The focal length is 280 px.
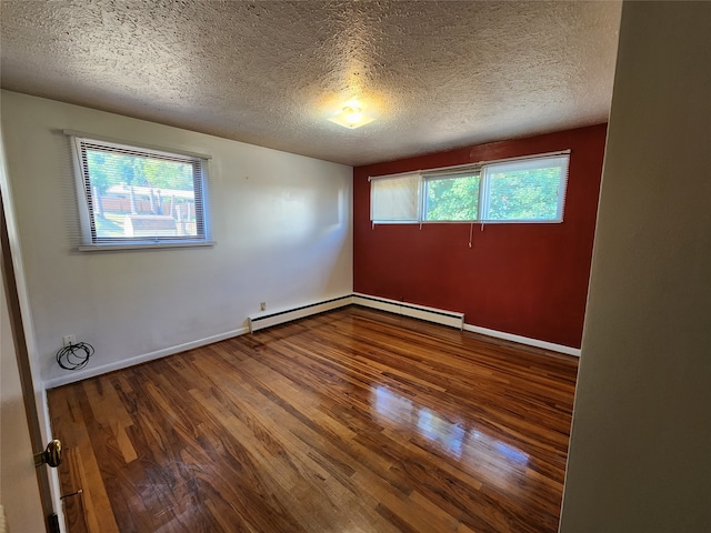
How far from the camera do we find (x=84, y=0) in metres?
1.19

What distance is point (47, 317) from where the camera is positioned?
7.27 feet

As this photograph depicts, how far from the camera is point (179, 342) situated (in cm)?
297

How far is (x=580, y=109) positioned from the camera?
2268mm

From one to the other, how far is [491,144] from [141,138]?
354 centimetres

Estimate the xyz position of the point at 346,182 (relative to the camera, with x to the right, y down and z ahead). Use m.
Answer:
(-0.15, -1.35, 4.54)

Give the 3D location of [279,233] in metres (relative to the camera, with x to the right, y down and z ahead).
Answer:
(-1.01, -0.43, 3.73)

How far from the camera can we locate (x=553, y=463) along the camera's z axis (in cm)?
158

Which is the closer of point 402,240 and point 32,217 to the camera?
point 32,217

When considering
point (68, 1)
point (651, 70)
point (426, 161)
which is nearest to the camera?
point (651, 70)

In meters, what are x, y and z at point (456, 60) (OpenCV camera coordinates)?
(0.58, -1.18, 1.61)

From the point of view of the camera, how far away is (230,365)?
2.69 meters

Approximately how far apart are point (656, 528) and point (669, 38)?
3.36 ft

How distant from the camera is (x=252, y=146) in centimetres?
333

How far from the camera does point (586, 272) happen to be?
9.02 ft

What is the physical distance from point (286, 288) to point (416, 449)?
8.83ft

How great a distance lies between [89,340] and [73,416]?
0.72 meters

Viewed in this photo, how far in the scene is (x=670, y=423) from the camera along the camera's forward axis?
59cm

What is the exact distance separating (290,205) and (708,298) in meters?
3.73

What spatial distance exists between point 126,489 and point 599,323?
2152 millimetres

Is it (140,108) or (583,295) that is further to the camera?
(583,295)

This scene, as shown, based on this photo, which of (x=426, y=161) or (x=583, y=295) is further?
(x=426, y=161)

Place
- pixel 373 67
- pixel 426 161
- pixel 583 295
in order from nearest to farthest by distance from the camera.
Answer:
1. pixel 373 67
2. pixel 583 295
3. pixel 426 161
